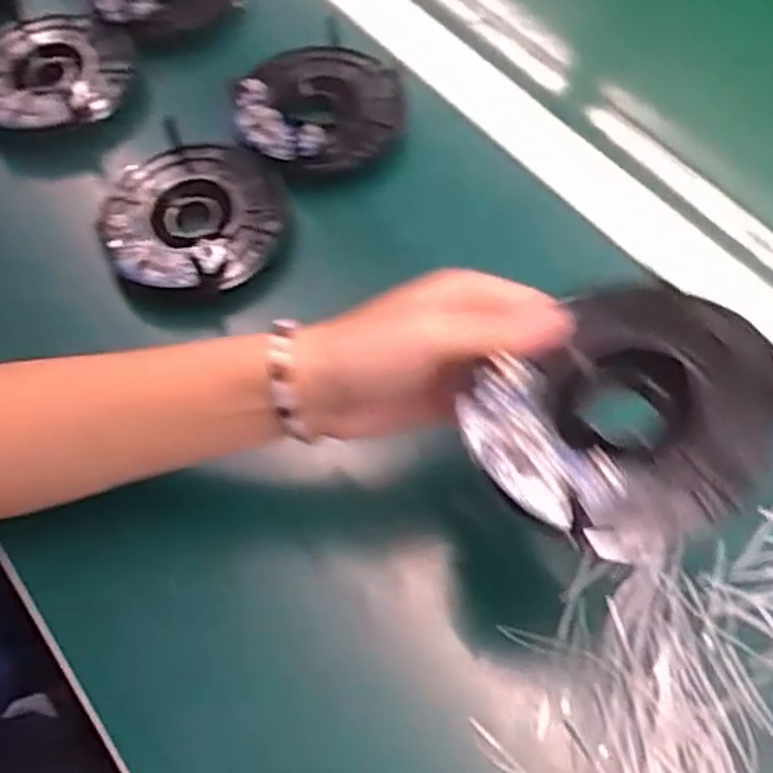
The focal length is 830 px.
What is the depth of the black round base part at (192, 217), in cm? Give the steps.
Endpoints: (98, 209), (288, 209)
Physical size ≈ 10.4 cm
Size in the image = 288 - 98 = 190 px
Distance = focal length × physical size / size in the image = 830 × 10.4 / 190 = 45.4 cm
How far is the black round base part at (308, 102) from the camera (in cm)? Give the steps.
Endpoints: (234, 110), (405, 110)
Physical size ≈ 10.1 cm
Size in the image = 405 - 234 = 171 px
Distance = focal length × physical size / size in the image = 830 × 10.1 / 171 = 49.0 cm
